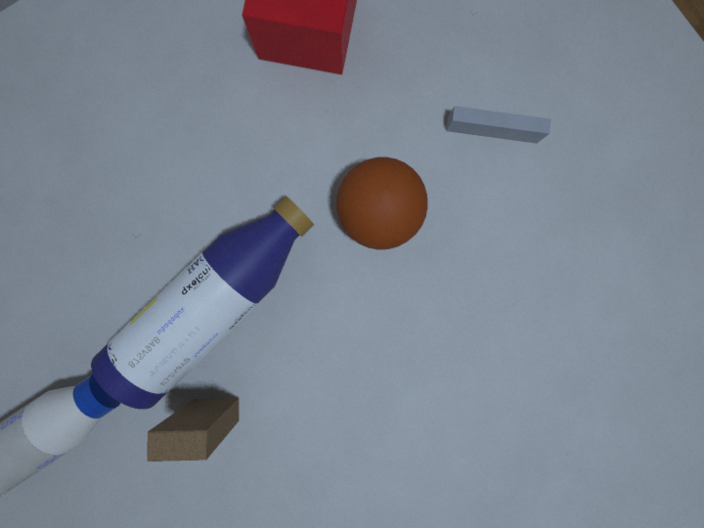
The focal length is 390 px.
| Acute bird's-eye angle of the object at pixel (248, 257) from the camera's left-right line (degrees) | 45 |
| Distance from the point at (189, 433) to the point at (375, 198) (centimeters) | 18.5 |
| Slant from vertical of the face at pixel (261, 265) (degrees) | 51 |
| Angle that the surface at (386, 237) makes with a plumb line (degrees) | 34 |
